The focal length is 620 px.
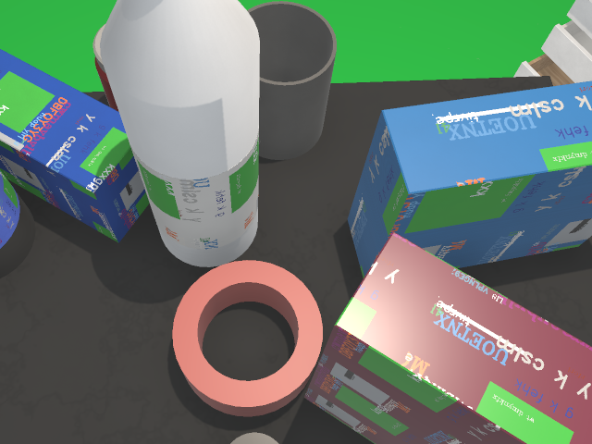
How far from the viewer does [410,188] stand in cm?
38.5

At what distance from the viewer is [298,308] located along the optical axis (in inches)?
18.64

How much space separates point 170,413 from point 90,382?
6.9 cm

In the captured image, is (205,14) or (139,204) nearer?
(205,14)

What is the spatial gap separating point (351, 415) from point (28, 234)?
1.002 ft

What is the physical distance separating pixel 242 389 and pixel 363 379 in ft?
0.405

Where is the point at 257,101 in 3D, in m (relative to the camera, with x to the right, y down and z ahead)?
(-0.024, -0.074, 0.379)

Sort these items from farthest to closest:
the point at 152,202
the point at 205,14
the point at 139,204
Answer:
the point at 139,204 → the point at 152,202 → the point at 205,14

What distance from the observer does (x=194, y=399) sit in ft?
1.596

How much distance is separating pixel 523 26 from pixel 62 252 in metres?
1.490

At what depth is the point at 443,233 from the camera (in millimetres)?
460

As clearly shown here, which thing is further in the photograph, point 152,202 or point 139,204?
point 139,204

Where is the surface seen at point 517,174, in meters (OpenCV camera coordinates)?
(0.141, -0.030, 0.394)

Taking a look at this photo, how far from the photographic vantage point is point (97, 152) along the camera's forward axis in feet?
1.537

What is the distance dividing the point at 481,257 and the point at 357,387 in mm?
213

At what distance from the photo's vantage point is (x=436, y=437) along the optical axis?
36.2cm

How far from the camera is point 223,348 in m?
0.505

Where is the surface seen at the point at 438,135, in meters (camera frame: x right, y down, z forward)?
(0.093, -0.057, 0.403)

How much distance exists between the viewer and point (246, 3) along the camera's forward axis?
64.20 inches

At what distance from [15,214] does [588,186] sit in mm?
435

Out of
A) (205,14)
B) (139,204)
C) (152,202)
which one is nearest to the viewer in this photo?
(205,14)

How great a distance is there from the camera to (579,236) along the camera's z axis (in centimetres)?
53.6

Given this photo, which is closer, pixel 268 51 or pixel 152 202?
pixel 152 202
